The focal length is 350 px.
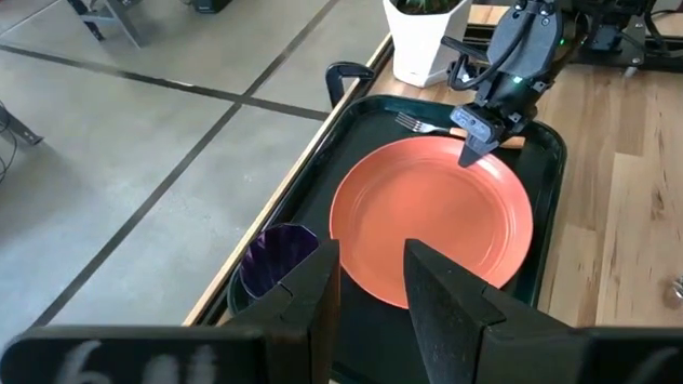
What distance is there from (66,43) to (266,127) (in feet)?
8.99

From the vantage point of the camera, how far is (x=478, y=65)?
0.43m

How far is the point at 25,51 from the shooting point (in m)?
3.38

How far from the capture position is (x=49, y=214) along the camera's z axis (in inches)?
76.15

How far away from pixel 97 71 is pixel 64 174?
1197 mm

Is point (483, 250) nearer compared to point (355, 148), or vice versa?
point (483, 250)

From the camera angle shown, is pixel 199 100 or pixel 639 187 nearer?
pixel 639 187

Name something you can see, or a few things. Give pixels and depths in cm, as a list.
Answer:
- fork (422, 126): 59.6 cm

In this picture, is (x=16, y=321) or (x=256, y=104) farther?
(x=256, y=104)

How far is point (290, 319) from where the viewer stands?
60 millimetres

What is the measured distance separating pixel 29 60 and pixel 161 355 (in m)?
4.47

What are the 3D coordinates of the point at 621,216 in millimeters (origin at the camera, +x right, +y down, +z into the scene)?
(357, 32, 438)

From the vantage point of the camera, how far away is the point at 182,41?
9.623ft

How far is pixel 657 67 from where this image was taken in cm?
57.3

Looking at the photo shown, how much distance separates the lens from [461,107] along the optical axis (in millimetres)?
391

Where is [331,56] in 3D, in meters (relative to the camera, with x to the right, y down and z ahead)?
(-0.069, -0.918, 2.383)

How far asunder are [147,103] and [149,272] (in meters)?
1.40

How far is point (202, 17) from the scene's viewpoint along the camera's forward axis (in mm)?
3143
